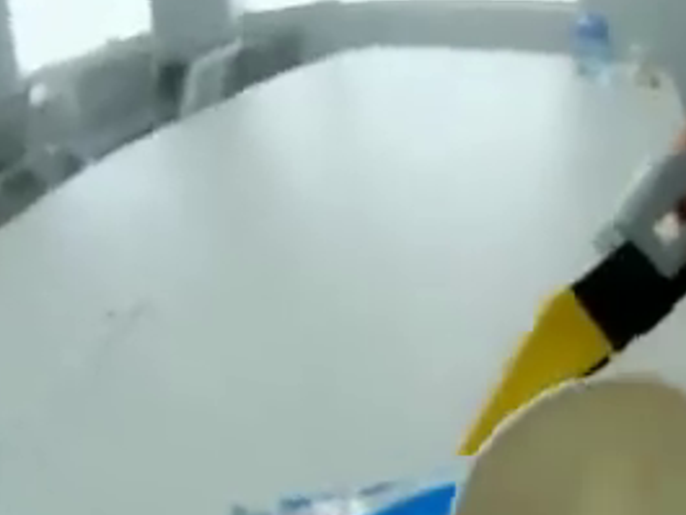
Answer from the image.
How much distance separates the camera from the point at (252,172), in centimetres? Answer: 90.1 centimetres
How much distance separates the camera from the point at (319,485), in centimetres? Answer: 33.8 centimetres
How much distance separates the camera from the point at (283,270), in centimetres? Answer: 59.2 centimetres
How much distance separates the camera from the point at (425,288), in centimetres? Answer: 52.2 centimetres
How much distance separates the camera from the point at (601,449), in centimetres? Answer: 10.7 centimetres
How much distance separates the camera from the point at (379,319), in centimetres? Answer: 48.9 centimetres
